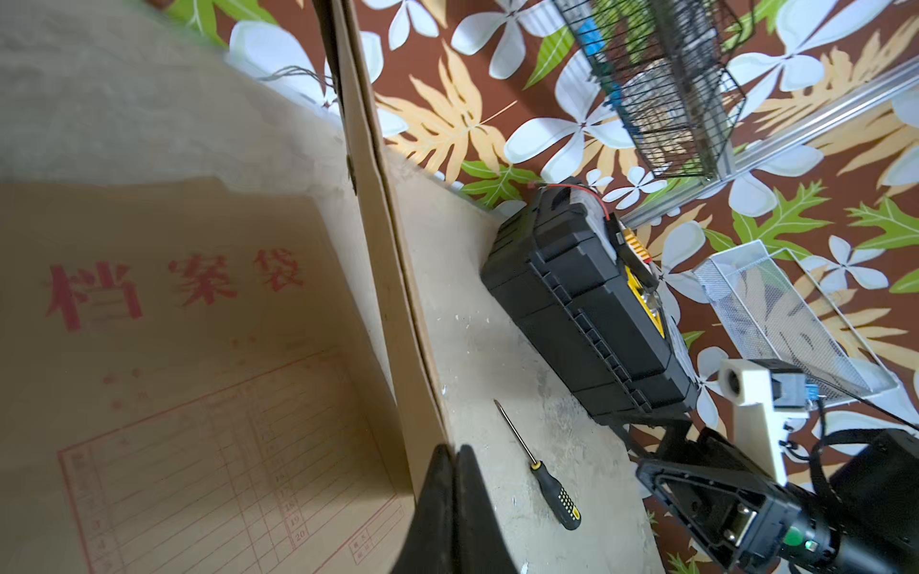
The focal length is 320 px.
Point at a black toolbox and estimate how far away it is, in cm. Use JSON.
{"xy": [556, 278], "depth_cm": 47.1}
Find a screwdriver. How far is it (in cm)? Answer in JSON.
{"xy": [556, 497], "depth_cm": 42.7}
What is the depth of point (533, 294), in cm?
50.2
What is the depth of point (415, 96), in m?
0.47
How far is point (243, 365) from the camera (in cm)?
24.2
